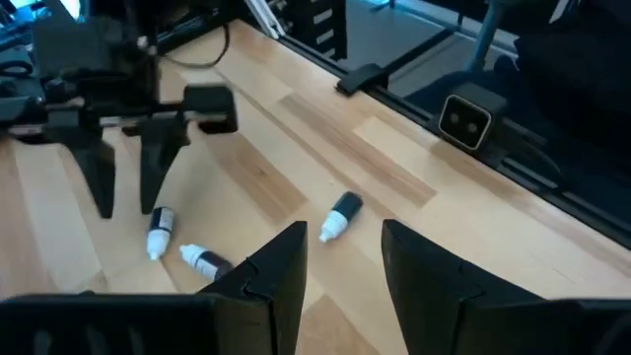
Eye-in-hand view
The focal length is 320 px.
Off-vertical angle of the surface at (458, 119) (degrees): 7
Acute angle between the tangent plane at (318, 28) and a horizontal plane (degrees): 87
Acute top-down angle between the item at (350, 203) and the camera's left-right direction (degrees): 55
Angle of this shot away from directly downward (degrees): 38
